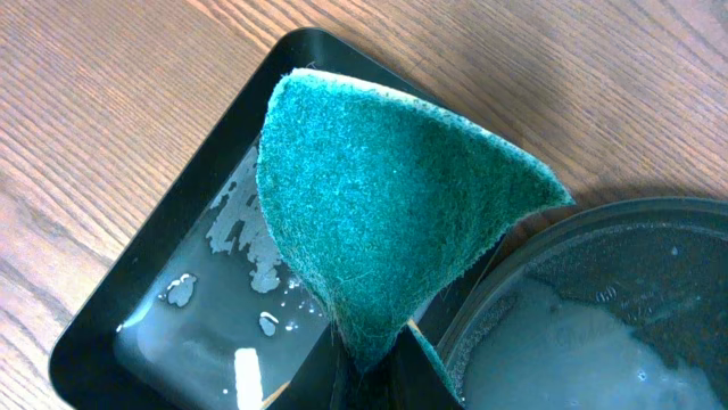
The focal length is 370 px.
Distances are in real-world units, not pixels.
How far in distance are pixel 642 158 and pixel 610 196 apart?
39 millimetres

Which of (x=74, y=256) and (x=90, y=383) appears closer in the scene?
(x=90, y=383)

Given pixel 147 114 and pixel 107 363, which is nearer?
pixel 107 363

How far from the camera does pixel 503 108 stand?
279 millimetres

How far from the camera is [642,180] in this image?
272mm

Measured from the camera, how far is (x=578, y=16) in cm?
29.0

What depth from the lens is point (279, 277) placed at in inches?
10.20

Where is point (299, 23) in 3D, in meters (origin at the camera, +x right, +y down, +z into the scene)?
(-0.052, -0.142, 0.286)

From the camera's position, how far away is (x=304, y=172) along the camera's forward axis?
0.228 ft

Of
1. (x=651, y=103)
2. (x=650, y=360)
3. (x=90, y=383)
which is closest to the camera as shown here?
(x=90, y=383)

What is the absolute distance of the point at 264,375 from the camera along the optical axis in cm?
25.1

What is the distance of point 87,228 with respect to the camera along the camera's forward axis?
0.264 meters

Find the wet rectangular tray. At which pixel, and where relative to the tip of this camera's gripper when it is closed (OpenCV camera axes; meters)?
[187, 195], offset (-0.116, -0.040, 0.145)

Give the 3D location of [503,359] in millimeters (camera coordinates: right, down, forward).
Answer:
(93, 105, 251)

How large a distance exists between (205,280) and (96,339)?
75mm

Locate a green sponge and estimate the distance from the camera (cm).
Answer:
(387,216), 6.8 cm

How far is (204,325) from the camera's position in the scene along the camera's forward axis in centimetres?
25.5

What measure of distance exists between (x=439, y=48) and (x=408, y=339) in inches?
10.23

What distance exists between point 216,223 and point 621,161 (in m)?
0.302
